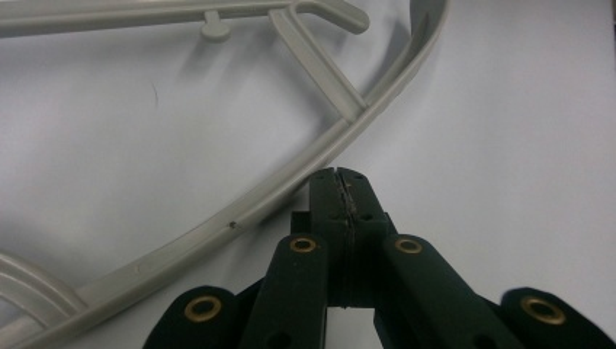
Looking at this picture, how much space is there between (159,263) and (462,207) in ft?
0.36

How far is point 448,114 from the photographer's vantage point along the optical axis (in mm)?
140

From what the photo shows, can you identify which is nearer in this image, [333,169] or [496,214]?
[333,169]

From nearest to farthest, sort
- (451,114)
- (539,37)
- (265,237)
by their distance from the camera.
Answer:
(265,237) → (451,114) → (539,37)

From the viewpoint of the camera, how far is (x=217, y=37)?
0.363 ft

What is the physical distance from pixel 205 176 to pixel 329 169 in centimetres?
4.5

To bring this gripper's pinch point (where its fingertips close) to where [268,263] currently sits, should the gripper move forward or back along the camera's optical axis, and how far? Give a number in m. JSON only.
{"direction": "back", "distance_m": 0.020}

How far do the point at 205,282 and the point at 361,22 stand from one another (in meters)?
0.12

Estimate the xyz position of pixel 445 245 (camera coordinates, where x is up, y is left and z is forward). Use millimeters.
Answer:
(-26, -52, 119)

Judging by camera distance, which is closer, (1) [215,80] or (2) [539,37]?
(1) [215,80]

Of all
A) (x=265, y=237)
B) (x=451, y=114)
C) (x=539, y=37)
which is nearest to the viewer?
(x=265, y=237)

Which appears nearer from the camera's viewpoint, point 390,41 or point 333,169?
point 333,169

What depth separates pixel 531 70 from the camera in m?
0.16

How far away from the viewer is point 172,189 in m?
0.11

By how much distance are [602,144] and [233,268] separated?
0.18m

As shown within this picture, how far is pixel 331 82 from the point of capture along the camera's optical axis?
0.11 metres

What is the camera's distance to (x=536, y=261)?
0.12 metres

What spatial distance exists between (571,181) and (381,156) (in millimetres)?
90

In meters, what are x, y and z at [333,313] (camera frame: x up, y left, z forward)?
(-0.041, -0.007, 0.093)

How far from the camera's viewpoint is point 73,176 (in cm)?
10.4

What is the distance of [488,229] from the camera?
12.4 cm

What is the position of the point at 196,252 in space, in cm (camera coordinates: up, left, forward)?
(-2.1, 3.1, 8.6)

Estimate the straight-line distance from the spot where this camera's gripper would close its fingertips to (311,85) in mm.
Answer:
50

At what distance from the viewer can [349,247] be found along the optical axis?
73mm

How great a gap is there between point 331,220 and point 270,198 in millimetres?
27

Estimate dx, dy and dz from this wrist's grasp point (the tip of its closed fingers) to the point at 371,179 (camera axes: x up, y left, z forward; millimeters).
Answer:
(6, -15, 9)

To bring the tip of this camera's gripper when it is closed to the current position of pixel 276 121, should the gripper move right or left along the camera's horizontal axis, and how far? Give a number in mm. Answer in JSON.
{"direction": "left", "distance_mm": 22}
